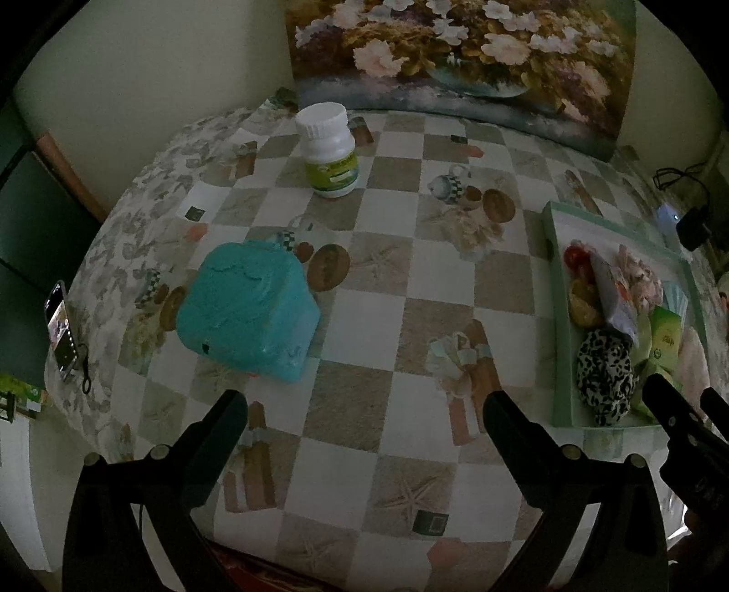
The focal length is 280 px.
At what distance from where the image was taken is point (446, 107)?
35.4 centimetres

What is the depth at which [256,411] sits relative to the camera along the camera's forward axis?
0.216m

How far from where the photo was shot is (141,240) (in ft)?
1.069

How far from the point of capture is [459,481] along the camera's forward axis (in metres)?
0.178

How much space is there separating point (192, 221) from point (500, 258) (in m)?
0.369

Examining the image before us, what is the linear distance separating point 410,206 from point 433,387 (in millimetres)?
190

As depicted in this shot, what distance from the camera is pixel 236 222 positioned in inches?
11.95

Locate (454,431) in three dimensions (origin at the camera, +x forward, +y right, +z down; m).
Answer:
(0.196, 0.071, 0.092)

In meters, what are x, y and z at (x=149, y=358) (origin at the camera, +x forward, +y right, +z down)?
(0.237, -0.233, 0.049)

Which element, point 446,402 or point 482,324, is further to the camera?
point 482,324

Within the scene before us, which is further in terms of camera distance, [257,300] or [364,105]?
[364,105]

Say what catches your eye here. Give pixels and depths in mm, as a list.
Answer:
- teal pack (248, 312): 154 mm

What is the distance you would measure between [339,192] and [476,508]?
1.094ft

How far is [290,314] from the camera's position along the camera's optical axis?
0.168 m

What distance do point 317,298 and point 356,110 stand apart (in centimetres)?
36.3

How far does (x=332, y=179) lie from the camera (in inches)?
10.68

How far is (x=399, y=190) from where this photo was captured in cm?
29.8
